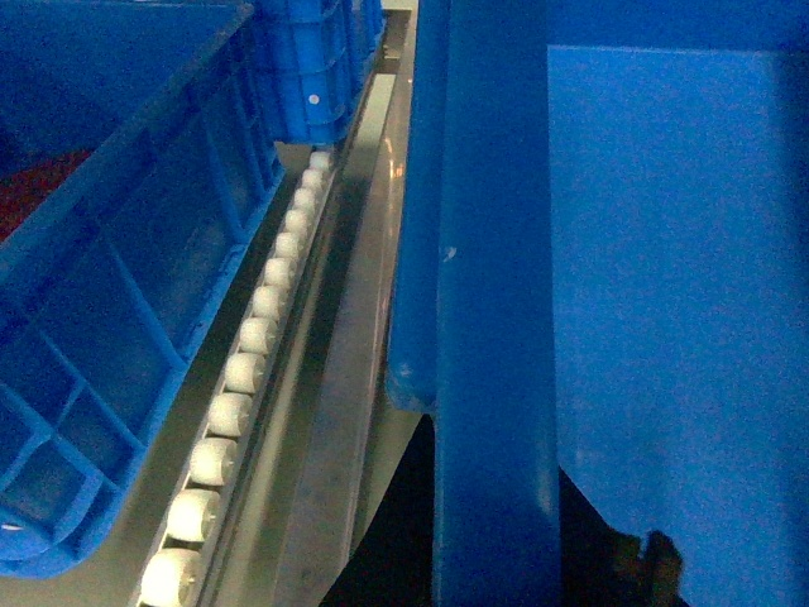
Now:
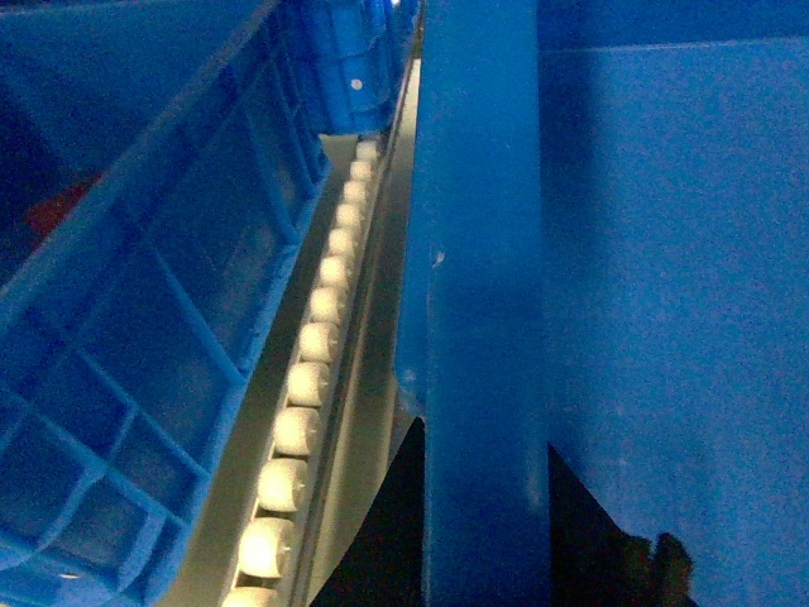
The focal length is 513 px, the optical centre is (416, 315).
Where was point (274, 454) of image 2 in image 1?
[208, 434]
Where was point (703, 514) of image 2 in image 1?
hidden
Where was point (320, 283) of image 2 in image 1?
[264, 282]
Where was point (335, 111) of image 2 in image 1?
[292, 123]
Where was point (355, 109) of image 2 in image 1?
[311, 122]
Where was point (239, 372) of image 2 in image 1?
[181, 358]
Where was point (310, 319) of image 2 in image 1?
[251, 314]
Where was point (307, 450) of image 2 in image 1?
[238, 432]
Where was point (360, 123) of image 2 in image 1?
[315, 135]
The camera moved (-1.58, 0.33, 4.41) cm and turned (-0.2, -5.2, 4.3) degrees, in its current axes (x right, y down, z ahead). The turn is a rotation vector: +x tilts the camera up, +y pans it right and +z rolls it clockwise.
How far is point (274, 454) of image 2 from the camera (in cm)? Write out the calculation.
Match in image 1: (208, 434)
Lens distortion: small
Corrected for the turn = (208, 434) rotated by (0.2, 5.2, -4.3) degrees = (270, 442)
Parallax in y = 442 - 454 = -12 px
Pixels from centre = 442 - 315 = 127 px
Depth = (focal length * move down - pixels from centre * move ahead) / parallax = (513 * 0.33 - 127 * 4.41) / (-12) = (169.29 - 560.07) / (-12) = -390.78 / (-12) = 32.6 cm
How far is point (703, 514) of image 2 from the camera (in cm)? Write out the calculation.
Match in image 1: hidden, so can't triangulate
Depth ~ 19.4 cm
